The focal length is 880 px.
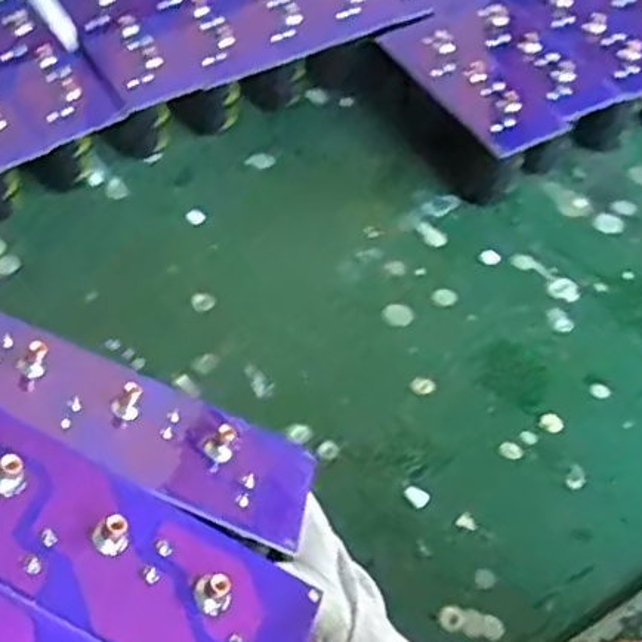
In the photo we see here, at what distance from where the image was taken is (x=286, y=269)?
0.56 metres

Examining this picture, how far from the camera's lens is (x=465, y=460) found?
484 millimetres

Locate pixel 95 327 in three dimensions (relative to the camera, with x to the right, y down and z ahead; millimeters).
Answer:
(-136, 4, 519)

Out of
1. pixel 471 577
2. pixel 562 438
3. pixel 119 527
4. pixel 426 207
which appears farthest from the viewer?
pixel 426 207

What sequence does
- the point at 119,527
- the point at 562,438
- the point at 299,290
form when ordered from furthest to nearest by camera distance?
the point at 299,290 > the point at 562,438 > the point at 119,527

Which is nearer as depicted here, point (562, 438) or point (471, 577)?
point (471, 577)

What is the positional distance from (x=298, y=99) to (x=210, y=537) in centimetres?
46.6

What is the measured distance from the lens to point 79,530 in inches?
9.87

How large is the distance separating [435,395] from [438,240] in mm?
124

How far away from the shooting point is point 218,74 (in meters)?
0.60

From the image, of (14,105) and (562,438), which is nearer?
(562,438)

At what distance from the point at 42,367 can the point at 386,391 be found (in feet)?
0.86

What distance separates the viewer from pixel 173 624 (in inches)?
9.72

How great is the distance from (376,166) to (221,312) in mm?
174

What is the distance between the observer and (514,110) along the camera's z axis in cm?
60.6

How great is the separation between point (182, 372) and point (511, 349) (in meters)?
0.20

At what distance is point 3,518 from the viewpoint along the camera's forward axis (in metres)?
0.24

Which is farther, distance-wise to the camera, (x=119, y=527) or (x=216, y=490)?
(x=216, y=490)

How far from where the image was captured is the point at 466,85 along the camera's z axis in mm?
614

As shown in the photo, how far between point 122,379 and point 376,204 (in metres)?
0.34

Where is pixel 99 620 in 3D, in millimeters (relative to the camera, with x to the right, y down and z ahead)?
(-62, 84, 236)

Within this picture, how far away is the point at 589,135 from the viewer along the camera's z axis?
2.188ft

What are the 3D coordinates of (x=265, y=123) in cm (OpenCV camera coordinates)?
(-4.2, -14.2, 65.2)
